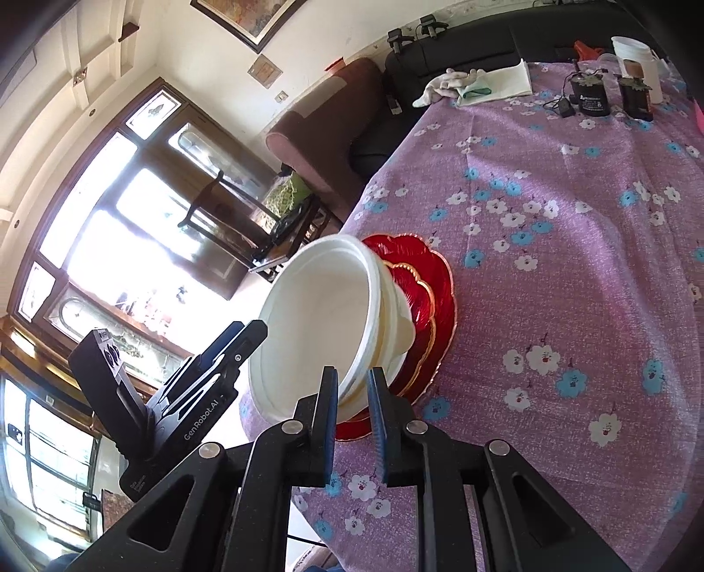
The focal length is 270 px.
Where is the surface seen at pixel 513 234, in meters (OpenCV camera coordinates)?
(0.161, -0.067, 0.222)

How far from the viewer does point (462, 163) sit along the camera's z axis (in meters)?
0.314

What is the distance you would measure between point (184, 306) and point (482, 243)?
3266mm

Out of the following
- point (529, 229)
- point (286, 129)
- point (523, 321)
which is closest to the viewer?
point (523, 321)

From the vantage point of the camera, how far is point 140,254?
90.63 inches

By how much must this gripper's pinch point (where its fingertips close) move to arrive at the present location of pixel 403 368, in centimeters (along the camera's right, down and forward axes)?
(4.2, 1.4, 7.3)

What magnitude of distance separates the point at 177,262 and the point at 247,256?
1730 mm

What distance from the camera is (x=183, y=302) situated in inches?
108.56

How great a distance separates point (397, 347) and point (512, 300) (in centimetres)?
11.4

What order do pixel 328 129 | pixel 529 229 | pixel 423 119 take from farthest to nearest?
pixel 328 129, pixel 423 119, pixel 529 229

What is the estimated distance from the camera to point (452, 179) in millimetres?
317

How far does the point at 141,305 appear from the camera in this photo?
2422mm

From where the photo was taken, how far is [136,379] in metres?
1.923

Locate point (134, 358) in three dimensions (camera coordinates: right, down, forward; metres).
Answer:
(-2.179, 0.556, 2.087)

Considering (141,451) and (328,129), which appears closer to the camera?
(141,451)

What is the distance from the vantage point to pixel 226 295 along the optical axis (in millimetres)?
2968

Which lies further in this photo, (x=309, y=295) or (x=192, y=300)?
(x=192, y=300)

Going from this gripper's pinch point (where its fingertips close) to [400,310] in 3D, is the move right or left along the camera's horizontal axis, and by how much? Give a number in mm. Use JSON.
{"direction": "right", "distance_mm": 33}

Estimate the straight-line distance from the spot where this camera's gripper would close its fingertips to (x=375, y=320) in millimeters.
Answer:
36

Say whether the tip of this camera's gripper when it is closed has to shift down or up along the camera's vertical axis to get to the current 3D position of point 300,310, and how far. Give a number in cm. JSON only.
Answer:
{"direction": "up", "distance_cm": 3.0}

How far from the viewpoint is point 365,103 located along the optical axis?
128.8cm

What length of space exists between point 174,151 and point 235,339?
3.238 meters

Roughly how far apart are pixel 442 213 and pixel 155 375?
9.843ft

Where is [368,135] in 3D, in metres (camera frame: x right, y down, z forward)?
(0.111, -0.923, 1.271)

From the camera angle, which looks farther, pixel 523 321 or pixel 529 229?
pixel 529 229

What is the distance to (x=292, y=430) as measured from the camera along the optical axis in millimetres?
80

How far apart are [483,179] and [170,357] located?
10.415ft
